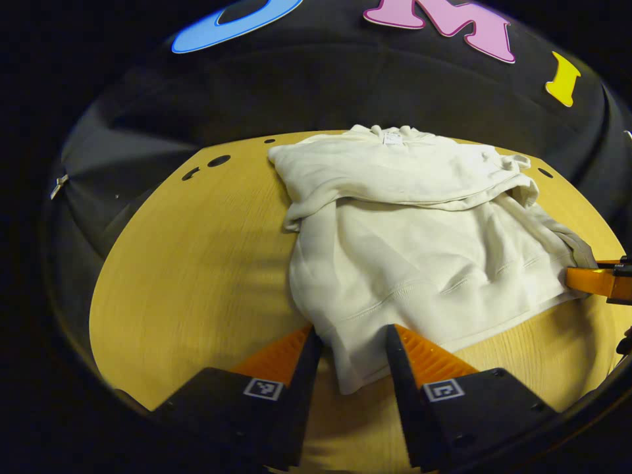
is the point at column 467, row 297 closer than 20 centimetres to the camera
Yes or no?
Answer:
yes
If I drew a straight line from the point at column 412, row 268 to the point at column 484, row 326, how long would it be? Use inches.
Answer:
3.2
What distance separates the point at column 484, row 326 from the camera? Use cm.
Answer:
10.4
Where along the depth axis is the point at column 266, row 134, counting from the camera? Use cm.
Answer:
46.8
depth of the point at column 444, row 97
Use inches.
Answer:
11.9
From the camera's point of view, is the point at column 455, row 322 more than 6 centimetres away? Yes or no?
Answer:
yes
